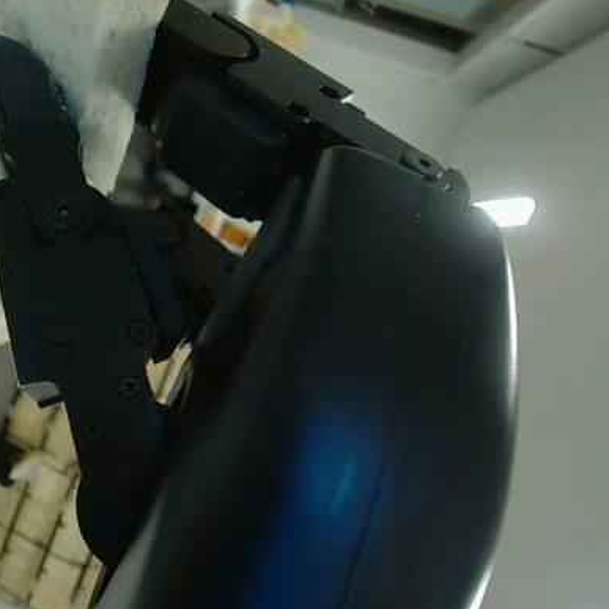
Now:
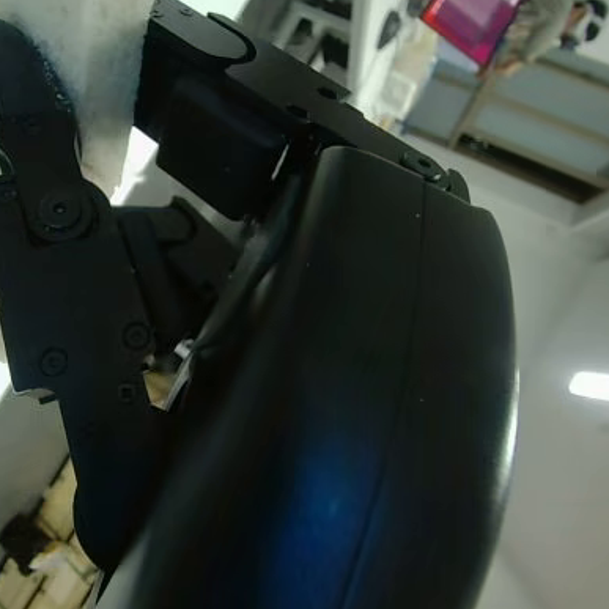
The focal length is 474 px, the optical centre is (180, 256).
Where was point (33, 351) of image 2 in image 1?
on the gripper
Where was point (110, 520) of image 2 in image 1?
on the gripper
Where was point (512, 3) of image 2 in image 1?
out of view
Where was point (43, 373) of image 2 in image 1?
on the gripper
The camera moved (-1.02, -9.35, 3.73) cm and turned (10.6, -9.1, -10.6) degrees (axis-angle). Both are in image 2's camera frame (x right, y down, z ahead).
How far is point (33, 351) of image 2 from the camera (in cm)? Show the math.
In image 1: it moves with the camera, so can't triangulate
Estimated depth ≈ 7.2 cm
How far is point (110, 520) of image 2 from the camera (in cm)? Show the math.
In image 1: it moves with the camera, so can't triangulate
Estimated depth ≈ 6.7 cm
